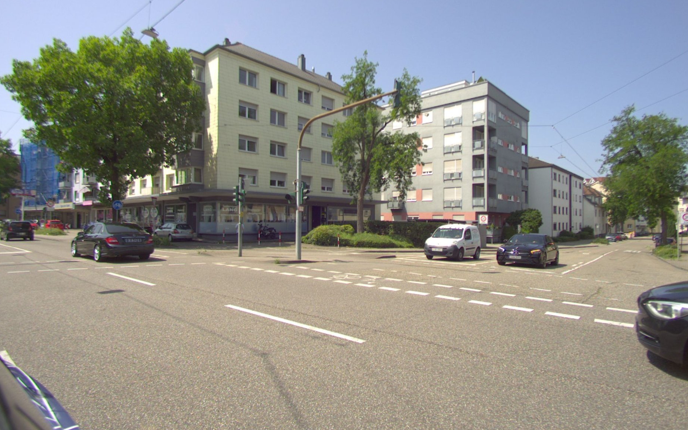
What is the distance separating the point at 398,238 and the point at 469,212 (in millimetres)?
20105

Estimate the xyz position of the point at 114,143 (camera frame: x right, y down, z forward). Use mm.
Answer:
(-16281, -4903, 25813)

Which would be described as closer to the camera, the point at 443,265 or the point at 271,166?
the point at 443,265

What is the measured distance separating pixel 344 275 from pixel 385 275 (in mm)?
1362

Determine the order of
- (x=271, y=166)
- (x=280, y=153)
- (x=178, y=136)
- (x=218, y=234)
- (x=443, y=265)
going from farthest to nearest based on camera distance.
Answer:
(x=280, y=153) > (x=271, y=166) > (x=218, y=234) > (x=178, y=136) > (x=443, y=265)

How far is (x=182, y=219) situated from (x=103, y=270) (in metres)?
22.3

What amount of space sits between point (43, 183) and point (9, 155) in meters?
15.3

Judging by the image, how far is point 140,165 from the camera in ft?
72.4

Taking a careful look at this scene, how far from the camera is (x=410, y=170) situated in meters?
29.0

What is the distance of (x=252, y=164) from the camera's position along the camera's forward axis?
32314 millimetres

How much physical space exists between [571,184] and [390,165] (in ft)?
196

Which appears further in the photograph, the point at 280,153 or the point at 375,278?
the point at 280,153

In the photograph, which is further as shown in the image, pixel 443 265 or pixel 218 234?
pixel 218 234

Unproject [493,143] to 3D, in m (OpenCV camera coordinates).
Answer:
(19.90, -9.24, 49.82)

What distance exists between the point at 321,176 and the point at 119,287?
30179mm

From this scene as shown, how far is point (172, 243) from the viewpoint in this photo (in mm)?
27612

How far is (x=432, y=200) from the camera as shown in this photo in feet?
173

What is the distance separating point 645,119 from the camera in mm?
38520

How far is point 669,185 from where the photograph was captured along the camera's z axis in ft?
118

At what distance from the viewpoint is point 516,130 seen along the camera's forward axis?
5674 cm

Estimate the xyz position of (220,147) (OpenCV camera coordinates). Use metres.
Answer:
(-10.14, -5.38, 30.09)

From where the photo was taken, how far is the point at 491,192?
50304 mm

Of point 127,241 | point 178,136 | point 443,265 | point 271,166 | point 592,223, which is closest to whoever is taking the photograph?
point 127,241
